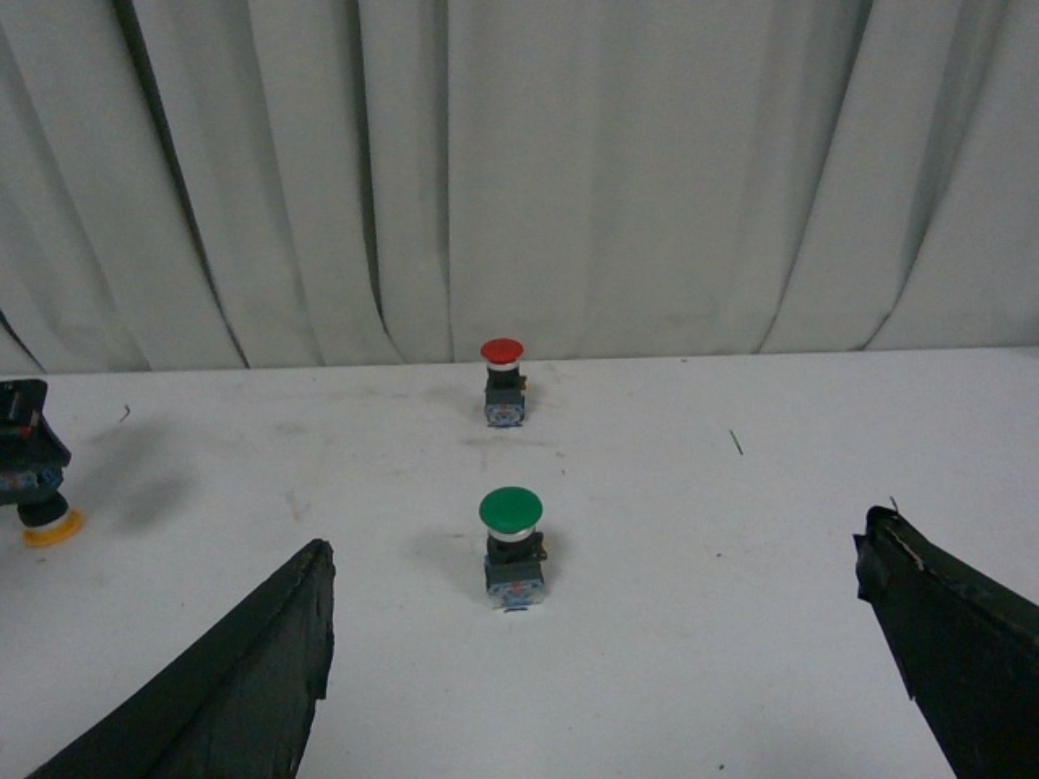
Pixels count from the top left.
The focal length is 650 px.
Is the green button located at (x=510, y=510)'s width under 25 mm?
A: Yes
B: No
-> B
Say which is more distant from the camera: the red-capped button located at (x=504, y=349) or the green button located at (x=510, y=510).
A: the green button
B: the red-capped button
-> B
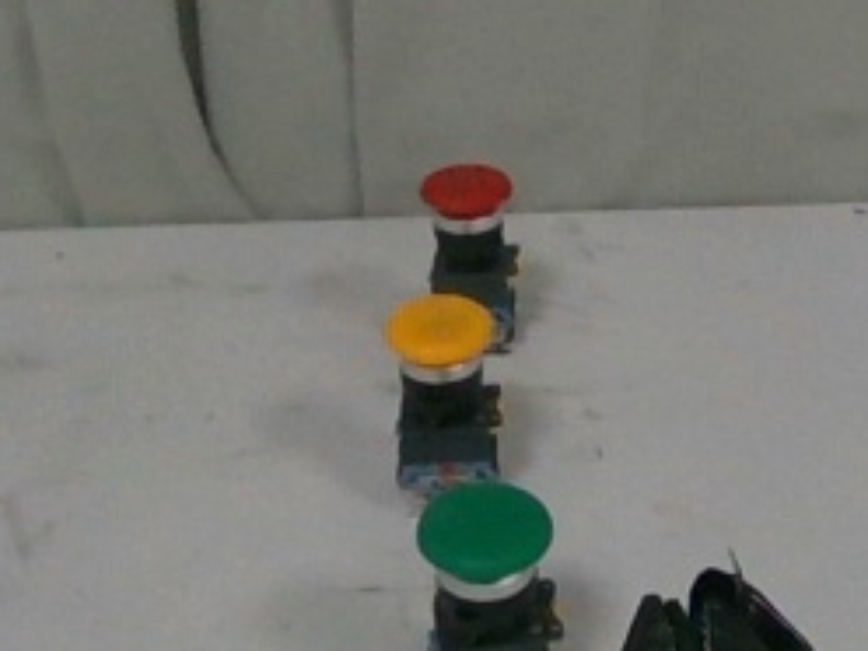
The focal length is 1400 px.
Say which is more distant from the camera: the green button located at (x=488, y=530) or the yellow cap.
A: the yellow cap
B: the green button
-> A
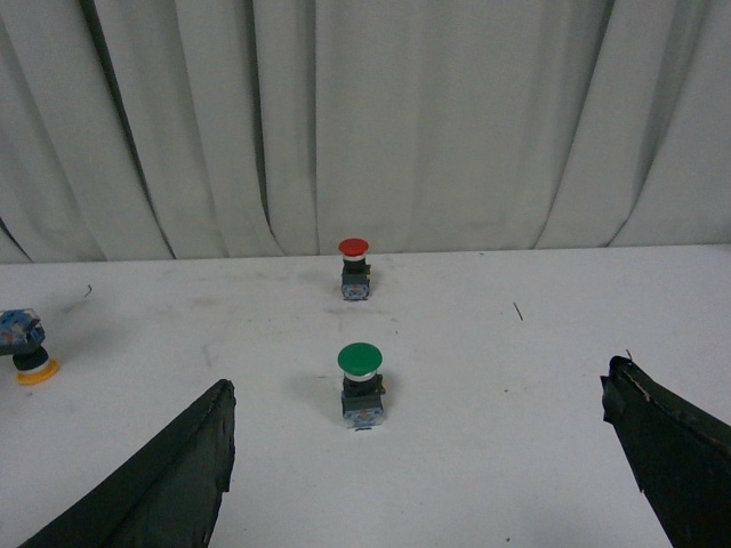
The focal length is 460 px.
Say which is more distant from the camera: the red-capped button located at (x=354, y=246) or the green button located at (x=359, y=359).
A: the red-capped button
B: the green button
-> A
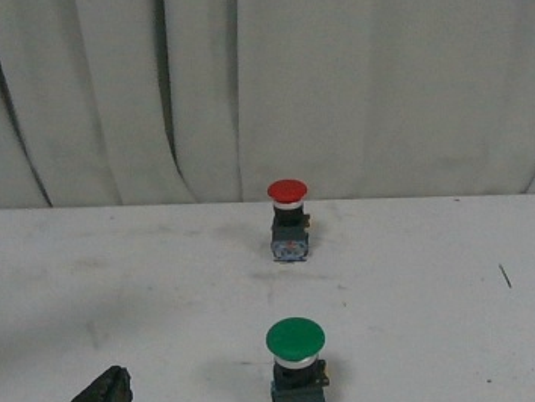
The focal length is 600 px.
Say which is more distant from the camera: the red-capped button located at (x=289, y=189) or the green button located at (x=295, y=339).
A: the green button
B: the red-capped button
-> B
